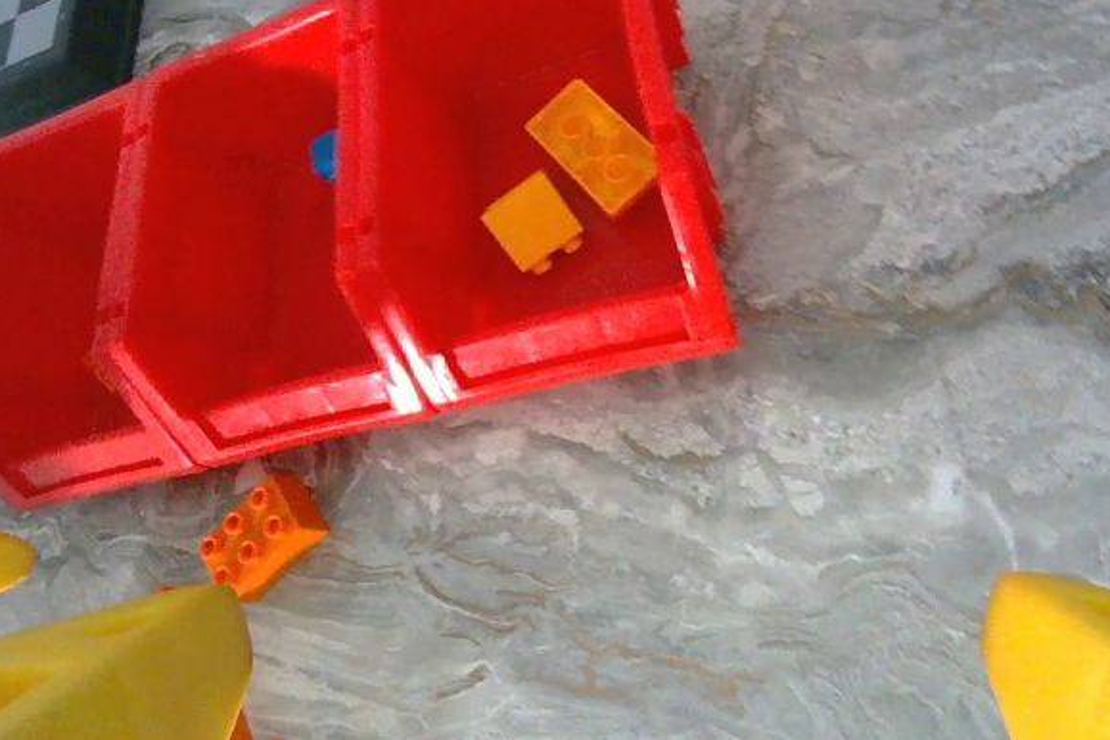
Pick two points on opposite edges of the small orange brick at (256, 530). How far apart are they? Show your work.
True size: about 3.5 cm
Endpoints: (236, 509), (291, 565)
Apparent size = sqrt((291 - 236)^2 + (565 - 509)^2) = 78 px
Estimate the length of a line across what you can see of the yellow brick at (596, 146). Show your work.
True size: about 3.2 cm
Endpoints: (569, 174), (624, 118)
Apparent size = sqrt((624 - 569)^2 + (174 - 118)^2) = 78 px
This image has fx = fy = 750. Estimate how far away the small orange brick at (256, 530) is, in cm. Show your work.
Depth = focal length * true size / apparent size = 750 * 3.5 / 78 = 33.7 cm
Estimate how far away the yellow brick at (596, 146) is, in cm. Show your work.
Depth = focal length * true size / apparent size = 750 * 3.2 / 78 = 30.8 cm
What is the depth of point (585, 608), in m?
0.280
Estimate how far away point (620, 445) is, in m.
0.295
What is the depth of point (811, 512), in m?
0.262
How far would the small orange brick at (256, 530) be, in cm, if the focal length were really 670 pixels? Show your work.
Depth = focal length * true size / apparent size = 670 * 3.5 / 78 = 30.1 cm
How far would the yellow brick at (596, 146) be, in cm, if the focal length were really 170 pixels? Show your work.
Depth = focal length * true size / apparent size = 170 * 3.2 / 78 = 7.0 cm
